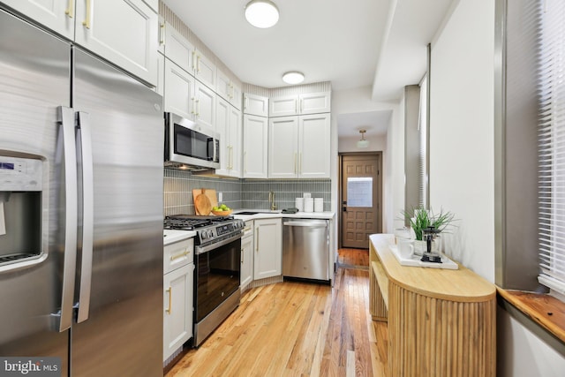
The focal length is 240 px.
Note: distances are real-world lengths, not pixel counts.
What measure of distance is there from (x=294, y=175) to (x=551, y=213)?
106 inches

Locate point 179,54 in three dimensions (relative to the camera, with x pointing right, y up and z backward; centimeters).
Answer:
(-92, 120, -214)

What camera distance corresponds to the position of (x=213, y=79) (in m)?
2.69

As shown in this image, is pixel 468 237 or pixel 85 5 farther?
pixel 468 237

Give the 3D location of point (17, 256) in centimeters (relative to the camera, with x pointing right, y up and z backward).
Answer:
(-86, -22, -78)

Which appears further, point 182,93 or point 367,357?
point 182,93

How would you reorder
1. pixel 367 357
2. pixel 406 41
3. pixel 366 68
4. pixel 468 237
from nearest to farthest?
1. pixel 468 237
2. pixel 367 357
3. pixel 406 41
4. pixel 366 68

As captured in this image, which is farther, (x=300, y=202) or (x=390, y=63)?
(x=300, y=202)

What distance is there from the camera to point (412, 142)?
9.29 feet

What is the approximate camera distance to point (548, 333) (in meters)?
0.76

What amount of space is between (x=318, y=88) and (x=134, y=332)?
334 centimetres

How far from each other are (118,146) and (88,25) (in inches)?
21.1

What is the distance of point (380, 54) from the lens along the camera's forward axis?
2.49 metres

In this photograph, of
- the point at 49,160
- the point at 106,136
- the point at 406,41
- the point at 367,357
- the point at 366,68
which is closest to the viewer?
the point at 49,160

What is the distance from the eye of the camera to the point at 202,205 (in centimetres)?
278

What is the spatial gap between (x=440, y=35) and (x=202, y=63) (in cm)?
216

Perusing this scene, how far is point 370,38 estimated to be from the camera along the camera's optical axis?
7.88 feet

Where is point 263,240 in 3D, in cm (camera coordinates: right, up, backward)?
(-24, -66, -304)

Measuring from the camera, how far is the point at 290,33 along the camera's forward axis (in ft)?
7.65

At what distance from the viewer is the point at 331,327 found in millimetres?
2111

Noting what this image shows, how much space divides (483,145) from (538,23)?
0.51m

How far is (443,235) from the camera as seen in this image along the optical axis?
1.77 meters

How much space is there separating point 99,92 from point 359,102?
331 centimetres
